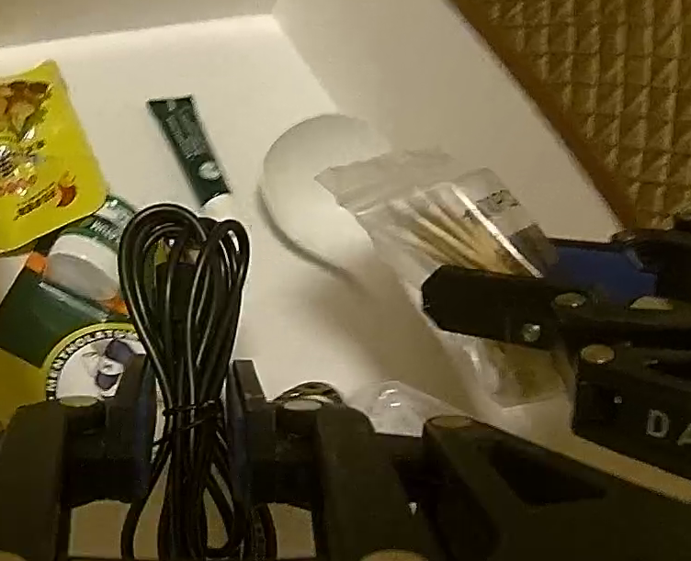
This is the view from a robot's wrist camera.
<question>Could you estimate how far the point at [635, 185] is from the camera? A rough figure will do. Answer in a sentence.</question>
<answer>Measured from the camera, the point at [635, 185] is 628 mm away.</answer>
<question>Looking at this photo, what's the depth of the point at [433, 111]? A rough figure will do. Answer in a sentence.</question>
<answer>The point at [433, 111] appears at a camera distance of 328 mm.</answer>
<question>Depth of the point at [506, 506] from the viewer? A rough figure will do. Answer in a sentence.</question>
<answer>The range from the camera to the point at [506, 506] is 77 mm.</answer>
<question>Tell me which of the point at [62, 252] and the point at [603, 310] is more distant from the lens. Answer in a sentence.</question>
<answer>In terms of distance to the camera, between the point at [62, 252] and the point at [603, 310] the larger belongs to the point at [62, 252].</answer>
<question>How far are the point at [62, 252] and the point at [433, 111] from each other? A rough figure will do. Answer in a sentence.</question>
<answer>The vector from the point at [62, 252] to the point at [433, 111] has a length of 188 mm.</answer>
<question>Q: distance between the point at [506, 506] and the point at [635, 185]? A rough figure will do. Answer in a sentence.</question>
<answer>Between the point at [506, 506] and the point at [635, 185], the distance is 624 mm.</answer>
